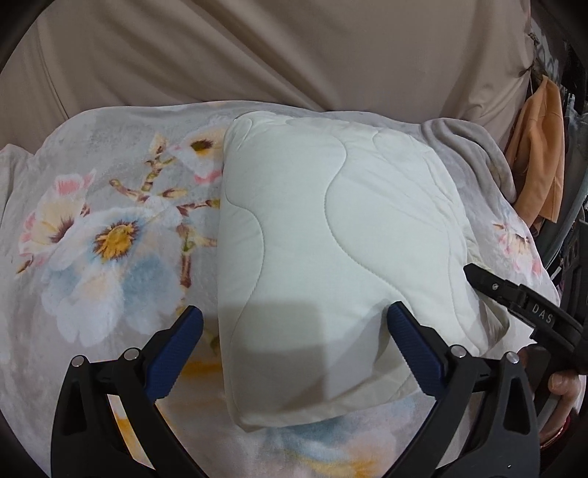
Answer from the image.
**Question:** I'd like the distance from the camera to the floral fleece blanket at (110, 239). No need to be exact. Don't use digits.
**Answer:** twenty-one centimetres

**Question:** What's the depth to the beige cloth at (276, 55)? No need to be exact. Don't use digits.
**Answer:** thirty-two centimetres

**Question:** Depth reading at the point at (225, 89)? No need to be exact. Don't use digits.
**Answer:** thirty-seven centimetres

